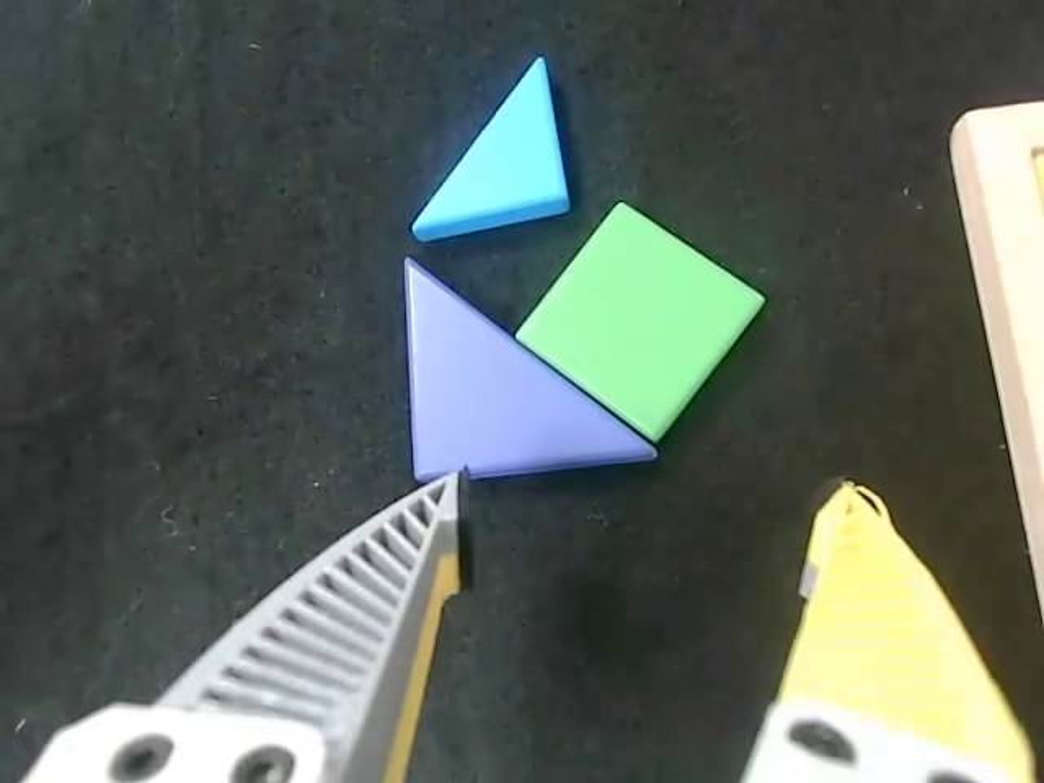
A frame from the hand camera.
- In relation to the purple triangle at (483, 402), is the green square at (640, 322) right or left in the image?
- right
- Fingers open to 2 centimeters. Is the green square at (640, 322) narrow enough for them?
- no
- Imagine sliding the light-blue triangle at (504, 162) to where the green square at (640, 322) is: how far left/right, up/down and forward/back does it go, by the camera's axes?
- right 2.6 centimeters; down 3.4 centimeters; back 1.5 centimeters
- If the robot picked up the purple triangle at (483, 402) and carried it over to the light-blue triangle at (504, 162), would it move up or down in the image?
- up
